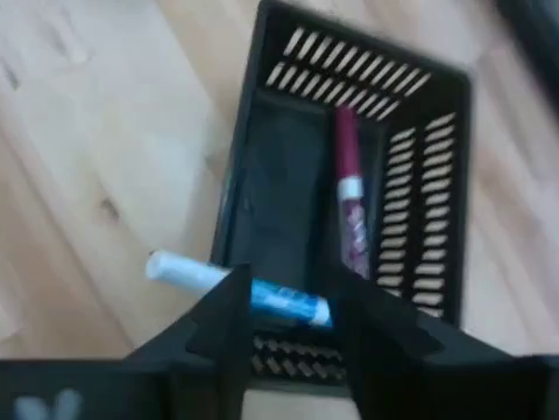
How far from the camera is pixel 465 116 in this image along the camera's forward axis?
188 mm

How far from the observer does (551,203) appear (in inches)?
10.79

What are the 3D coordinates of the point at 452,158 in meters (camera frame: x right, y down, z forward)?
(0.084, -0.025, 0.189)

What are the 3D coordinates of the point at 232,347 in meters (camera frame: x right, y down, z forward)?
(-0.009, 0.024, 0.067)

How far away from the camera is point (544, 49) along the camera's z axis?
0.28 meters

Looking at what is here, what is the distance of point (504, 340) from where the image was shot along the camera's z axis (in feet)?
0.80

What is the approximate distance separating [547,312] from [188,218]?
24.0 cm

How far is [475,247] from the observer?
0.25 metres

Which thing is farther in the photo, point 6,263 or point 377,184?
point 377,184

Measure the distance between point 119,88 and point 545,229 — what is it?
11.22 inches

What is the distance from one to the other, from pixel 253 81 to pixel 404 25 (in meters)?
0.16

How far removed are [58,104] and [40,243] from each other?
0.221 ft

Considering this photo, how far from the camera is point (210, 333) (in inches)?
2.58

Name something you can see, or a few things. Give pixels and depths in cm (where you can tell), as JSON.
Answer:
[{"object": "dark red marker", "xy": [348, 186], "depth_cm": 19.5}, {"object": "black mesh basket", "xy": [410, 152]}, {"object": "white-and-blue marker", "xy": [281, 300]}]

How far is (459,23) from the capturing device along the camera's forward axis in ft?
0.90

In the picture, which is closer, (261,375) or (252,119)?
(261,375)

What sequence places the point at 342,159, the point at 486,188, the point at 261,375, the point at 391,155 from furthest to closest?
the point at 486,188
the point at 391,155
the point at 342,159
the point at 261,375

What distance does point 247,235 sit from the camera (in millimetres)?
193
